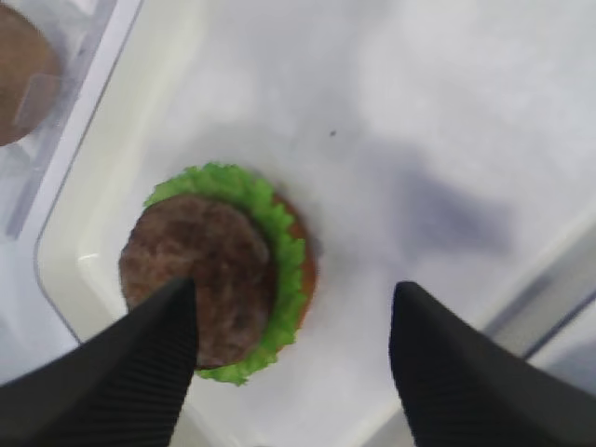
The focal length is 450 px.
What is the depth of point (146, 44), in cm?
25.7
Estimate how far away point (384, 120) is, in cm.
21.0
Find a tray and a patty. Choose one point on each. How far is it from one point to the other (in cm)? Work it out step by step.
Tray: pixel (423, 129), depth ≈ 20.2 cm
Patty: pixel (189, 235), depth ≈ 20.7 cm
Gap across the image ≈ 11.5 cm
Depth gap = 20.7 - 20.2 = 0.5 cm
Distance = √(gap across the image² + depth gap²) = √(11.5² + 0.5²) = 11.5 cm
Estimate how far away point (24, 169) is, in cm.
35.4
